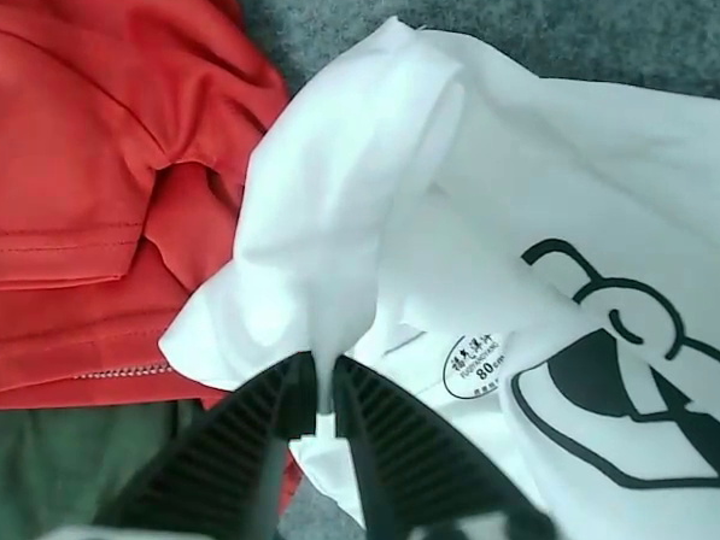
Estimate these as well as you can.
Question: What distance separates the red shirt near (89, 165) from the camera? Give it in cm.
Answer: 18

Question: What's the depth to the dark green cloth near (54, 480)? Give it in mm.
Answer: 180

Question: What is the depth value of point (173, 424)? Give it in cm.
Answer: 18

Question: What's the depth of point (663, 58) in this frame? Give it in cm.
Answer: 18

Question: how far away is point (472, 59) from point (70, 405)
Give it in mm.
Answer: 167

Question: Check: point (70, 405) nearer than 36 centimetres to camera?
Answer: Yes

